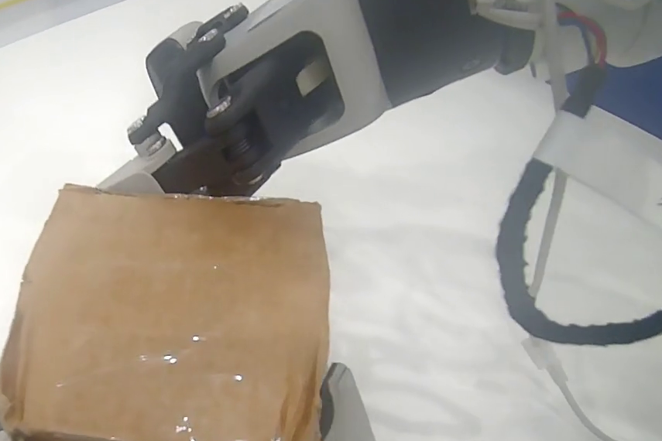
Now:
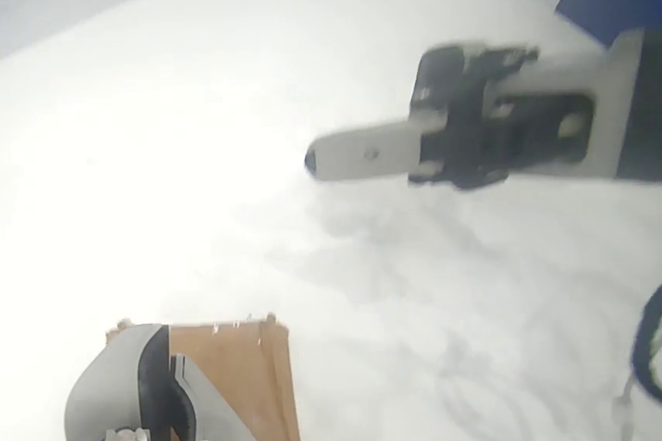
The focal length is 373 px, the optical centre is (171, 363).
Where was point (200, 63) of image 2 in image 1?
[60, 92]
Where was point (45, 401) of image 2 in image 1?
out of view
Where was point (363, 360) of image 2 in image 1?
hidden
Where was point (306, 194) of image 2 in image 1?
hidden
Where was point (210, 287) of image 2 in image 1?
hidden
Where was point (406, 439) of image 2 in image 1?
[397, 397]
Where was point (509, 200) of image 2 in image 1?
[394, 154]
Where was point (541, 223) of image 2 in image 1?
[431, 166]
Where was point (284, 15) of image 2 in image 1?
[136, 50]
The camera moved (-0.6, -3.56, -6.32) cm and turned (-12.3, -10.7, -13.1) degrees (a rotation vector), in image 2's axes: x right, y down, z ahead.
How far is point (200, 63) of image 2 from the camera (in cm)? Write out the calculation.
In image 1: (60, 92)
Lens distortion: too large to triangulate
Estimated depth ≈ 32.3 cm
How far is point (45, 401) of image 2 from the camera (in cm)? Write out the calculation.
In image 1: out of view, so can't triangulate
Estimated depth ≈ 23.9 cm
